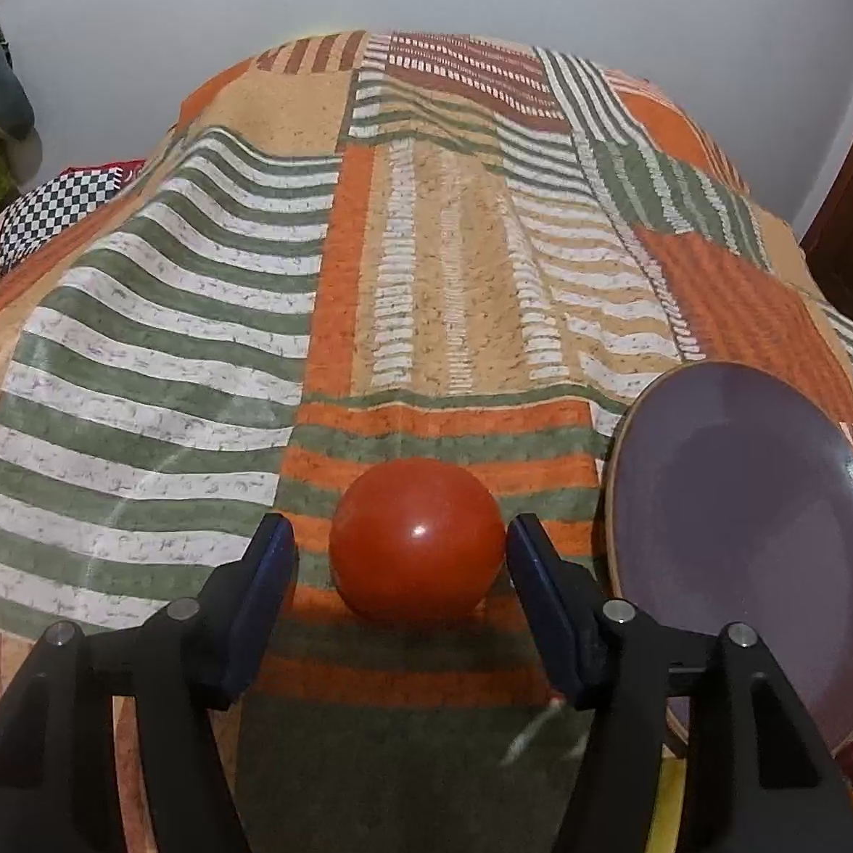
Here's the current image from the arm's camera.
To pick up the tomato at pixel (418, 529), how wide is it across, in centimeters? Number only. 4.1
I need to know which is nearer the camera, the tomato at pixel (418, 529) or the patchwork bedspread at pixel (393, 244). tomato
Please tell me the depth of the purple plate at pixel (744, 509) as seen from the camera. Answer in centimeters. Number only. 14.9
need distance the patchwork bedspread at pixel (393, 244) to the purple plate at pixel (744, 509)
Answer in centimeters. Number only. 21.1
